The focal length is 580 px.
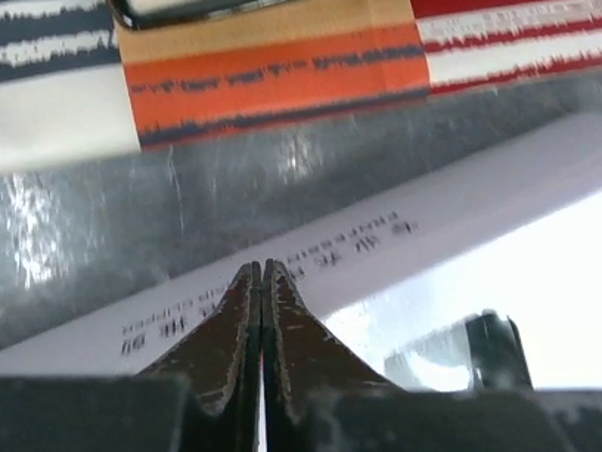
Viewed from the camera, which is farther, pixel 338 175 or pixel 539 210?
pixel 338 175

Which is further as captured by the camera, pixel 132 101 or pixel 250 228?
pixel 250 228

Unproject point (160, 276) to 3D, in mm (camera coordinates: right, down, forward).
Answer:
(-48, 17, 195)

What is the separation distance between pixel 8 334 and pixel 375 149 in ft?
0.46

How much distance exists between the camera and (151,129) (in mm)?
164

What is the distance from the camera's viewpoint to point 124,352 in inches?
6.33

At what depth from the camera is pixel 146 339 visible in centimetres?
16.4

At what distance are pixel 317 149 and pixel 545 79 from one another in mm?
88

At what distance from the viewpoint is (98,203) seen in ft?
0.60

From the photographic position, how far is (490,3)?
7.36 inches

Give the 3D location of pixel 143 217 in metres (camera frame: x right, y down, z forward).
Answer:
(-0.052, -0.003, 0.188)

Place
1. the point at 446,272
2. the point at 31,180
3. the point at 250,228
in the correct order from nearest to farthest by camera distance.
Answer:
the point at 446,272 → the point at 31,180 → the point at 250,228

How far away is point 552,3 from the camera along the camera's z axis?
0.19 meters

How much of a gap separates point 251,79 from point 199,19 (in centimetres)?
2.4

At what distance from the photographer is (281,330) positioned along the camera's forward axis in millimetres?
100

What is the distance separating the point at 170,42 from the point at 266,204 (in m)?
0.06

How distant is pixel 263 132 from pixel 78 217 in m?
0.07

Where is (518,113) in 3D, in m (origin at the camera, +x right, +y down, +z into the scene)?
(0.079, -0.041, 0.212)

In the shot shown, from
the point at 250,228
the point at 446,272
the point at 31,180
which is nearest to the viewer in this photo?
the point at 446,272

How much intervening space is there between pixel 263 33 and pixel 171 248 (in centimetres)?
7.6

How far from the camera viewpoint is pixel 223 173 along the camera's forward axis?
7.49 inches

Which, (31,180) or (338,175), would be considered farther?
(338,175)

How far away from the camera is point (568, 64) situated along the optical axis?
0.639 feet
